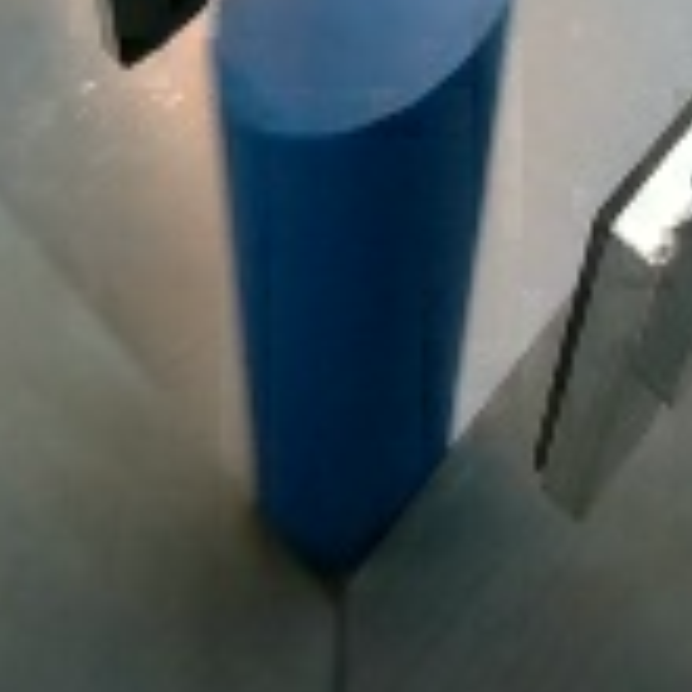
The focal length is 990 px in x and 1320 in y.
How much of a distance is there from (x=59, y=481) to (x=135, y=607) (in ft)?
0.081

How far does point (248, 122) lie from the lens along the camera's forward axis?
12.8cm

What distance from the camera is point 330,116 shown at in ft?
0.408

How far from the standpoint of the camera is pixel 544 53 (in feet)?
0.906

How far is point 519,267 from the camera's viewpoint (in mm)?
244

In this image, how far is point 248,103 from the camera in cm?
12.8

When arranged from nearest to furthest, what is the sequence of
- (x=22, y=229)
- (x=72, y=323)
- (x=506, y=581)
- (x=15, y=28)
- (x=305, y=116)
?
(x=305, y=116)
(x=506, y=581)
(x=72, y=323)
(x=22, y=229)
(x=15, y=28)

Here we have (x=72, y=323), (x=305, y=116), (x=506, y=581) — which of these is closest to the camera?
(x=305, y=116)

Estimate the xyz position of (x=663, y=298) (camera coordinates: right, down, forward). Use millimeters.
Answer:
(34, -4, 108)

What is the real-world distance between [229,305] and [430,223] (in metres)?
0.107

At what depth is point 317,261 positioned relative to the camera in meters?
0.140

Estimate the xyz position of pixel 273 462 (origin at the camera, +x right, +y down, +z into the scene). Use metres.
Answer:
(-0.013, 0.016, 0.179)

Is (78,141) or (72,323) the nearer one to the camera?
(72,323)

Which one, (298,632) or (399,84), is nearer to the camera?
(399,84)

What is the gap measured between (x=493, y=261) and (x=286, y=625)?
0.320ft

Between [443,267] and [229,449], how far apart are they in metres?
0.086

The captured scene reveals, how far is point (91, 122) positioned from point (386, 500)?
130mm

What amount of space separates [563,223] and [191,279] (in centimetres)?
9.4

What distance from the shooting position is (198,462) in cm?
20.3

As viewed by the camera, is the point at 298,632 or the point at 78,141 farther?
the point at 78,141

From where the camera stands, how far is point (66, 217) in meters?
0.251

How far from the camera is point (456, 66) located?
0.423 feet

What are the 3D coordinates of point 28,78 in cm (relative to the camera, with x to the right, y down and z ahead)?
(-8.9, -5.6, 27.3)
